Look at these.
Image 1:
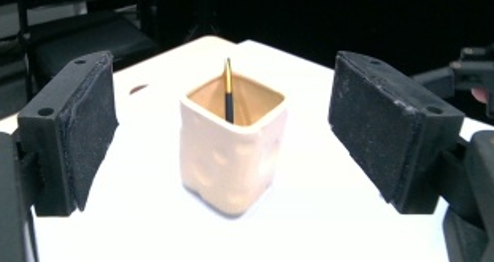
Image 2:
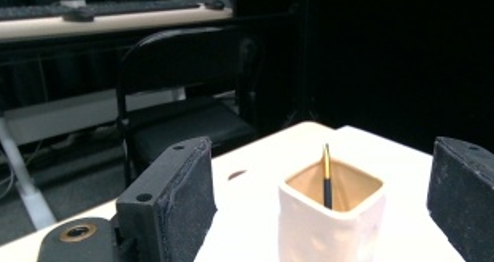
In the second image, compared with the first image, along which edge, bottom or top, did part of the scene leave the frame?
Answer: Bottom.
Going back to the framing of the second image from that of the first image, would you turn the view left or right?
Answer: Left.
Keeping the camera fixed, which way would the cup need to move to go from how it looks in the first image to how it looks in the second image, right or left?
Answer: Right.
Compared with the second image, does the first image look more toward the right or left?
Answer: Right.
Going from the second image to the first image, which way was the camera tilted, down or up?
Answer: Down.
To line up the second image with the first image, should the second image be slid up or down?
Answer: Up.
